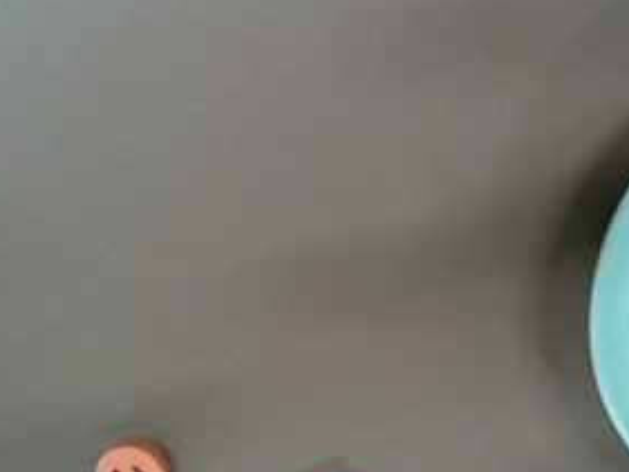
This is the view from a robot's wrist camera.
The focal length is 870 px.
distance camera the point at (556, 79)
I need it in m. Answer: Maybe 0.303 metres.
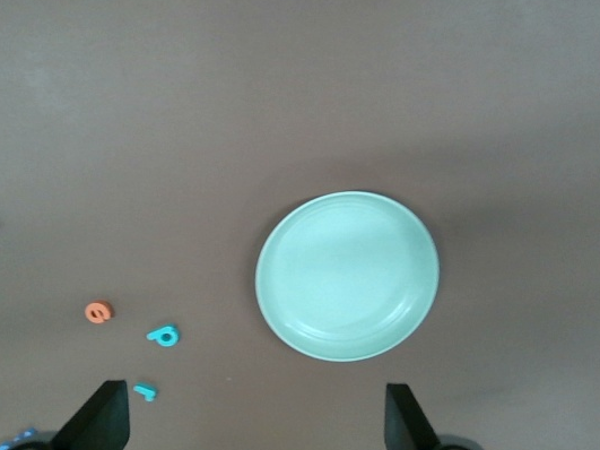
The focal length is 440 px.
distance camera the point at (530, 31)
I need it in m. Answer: Maybe 0.442 metres.
